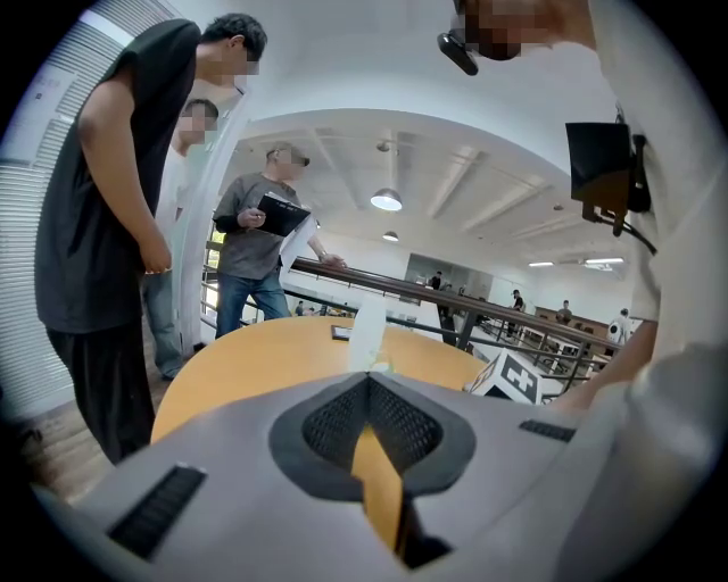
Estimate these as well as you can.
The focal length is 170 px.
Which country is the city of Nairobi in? Kenya
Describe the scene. A gripper points at a round table beside a railing, with a few people standing around it. One of them wears a cap and holds a dark clipboard. Beyond the railing is a large, bright indoor space with more people in the distance.
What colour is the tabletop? Yellow-orange
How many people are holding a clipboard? One person is holding a clipboard.
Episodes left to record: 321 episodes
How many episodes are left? 321 episodes
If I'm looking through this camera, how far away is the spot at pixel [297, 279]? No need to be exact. 4.7 metres
